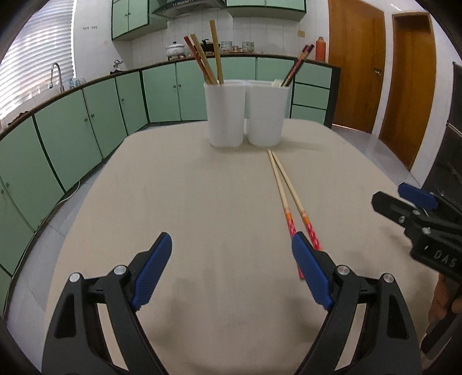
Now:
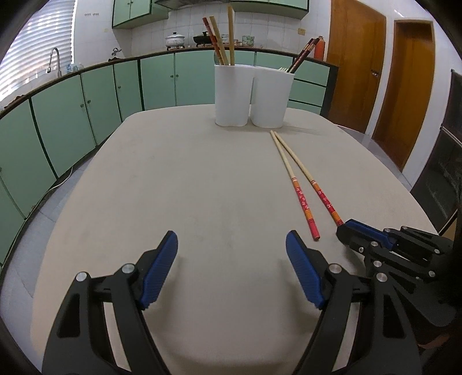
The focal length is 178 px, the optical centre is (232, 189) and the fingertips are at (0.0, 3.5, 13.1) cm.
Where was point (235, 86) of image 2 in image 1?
[227, 105]
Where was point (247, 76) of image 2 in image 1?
[238, 93]
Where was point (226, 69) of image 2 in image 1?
[215, 88]
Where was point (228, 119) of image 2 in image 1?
[223, 140]
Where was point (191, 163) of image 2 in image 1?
[185, 191]
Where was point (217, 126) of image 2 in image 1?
[212, 147]
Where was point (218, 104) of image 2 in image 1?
[211, 124]
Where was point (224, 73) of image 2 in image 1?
[213, 93]
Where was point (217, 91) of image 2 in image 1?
[209, 111]
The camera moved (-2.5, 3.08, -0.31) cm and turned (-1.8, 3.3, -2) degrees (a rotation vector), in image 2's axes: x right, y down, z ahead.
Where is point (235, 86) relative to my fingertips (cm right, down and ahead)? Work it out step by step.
Same point in image 1: (227, 105)
Lens distortion: too large to triangulate
Estimated depth ≈ 27.4 cm
Right of the camera ≈ 0.6 cm
Down from the camera ≈ -18.1 cm
Offset = (right, down, depth) - fingertips = (0.6, -18.1, 27.4) - (0.0, 3.5, 13.1) = (0.6, -21.6, 14.3) cm
Between the fingers? no
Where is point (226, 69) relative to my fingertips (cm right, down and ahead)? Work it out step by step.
Same point in image 1: (215, 88)
Lens distortion: significant, but it mostly cancels in the depth
Without the rotation = (215, 88) rotated by (1.8, -3.3, 2) degrees = (208, 79)
Parallax in x = 208 - 226 = -18 px
Pixels from centre = 208 - 232 = -24 px
Depth = (focal length · move right - pixels from centre · move ahead) / parallax = (178 · (-2.5) - (-24) · (-0.31)) / (-18) = (-445 - 7.44) / (-18) = -452.44 / (-18) = 25.1 cm
Right of the camera ≈ -1.0 cm
Down from the camera ≈ -20.4 cm
Offset = (right, down, depth) - fingertips = (-1.0, -20.4, 25.1) - (0.0, 3.5, 13.1) = (-1.0, -23.9, 12.0) cm
Between the fingers? no
